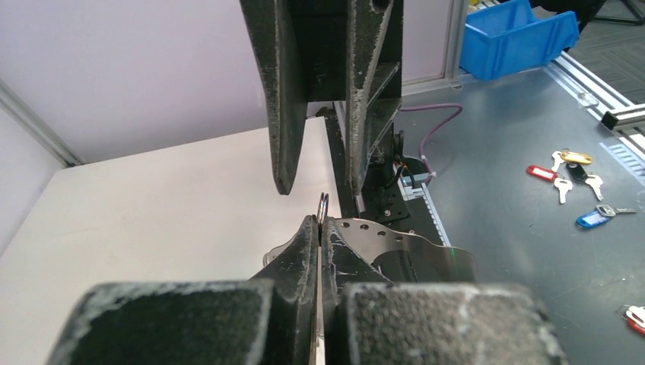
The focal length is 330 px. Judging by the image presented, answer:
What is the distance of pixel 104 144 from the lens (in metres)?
0.868

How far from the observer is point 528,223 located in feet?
1.706

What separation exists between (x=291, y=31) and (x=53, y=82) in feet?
2.750

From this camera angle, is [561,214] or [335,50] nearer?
[335,50]

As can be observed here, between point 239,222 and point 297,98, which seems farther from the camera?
point 239,222

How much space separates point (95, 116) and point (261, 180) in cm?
47.8

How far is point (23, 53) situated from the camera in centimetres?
68.2

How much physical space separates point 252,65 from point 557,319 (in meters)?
0.735

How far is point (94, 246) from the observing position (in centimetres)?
64.3

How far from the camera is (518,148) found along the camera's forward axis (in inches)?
24.73

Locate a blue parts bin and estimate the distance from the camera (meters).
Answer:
[517,38], 0.708 meters

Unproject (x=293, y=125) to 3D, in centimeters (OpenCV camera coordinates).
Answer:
(-1.5, -2.7, 15.4)

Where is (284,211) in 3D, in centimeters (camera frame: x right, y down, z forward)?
(-7.7, 5.4, 62.6)

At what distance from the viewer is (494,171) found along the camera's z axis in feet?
1.972

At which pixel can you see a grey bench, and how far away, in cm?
(494, 137), 65.9 cm

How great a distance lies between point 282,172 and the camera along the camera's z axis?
0.141 m

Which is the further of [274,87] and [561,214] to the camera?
[561,214]

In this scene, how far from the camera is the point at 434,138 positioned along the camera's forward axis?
68.7cm

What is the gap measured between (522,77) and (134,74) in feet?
2.973
